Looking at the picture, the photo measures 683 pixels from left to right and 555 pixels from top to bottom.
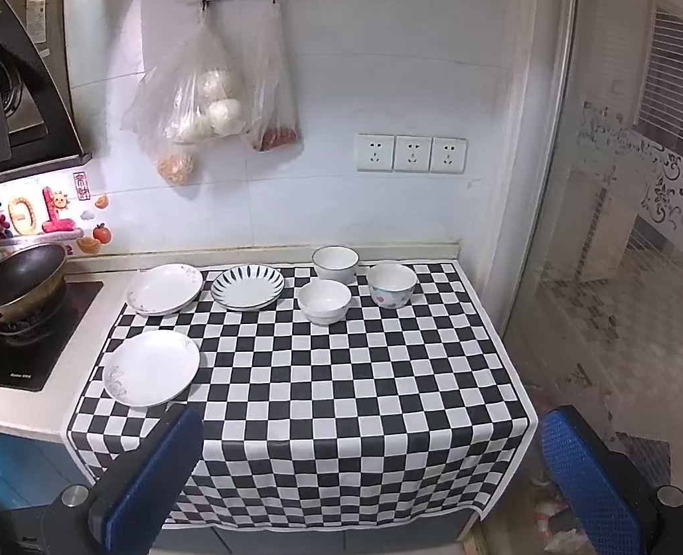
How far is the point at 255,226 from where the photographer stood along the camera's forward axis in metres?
1.14

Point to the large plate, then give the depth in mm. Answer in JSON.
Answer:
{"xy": [151, 367], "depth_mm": 851}

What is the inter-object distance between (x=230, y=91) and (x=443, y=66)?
525 millimetres

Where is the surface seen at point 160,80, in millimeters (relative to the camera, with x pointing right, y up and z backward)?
(-440, 471, -836)

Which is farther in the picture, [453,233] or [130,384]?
[453,233]

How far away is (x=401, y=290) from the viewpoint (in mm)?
1015

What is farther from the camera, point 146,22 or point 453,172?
point 453,172

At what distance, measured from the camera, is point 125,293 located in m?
1.07

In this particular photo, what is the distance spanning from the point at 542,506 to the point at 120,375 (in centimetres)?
108.9

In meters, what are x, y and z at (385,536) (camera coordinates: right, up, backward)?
(0.120, -0.793, -1.075)

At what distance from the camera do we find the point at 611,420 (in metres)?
0.65

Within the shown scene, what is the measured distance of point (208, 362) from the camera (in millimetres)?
871

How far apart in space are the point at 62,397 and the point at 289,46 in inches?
38.53

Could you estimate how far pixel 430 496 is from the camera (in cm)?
84.8

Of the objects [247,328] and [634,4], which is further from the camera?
[247,328]

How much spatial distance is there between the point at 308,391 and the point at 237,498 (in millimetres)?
305

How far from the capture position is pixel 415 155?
1.05m

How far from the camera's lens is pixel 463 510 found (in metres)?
0.99
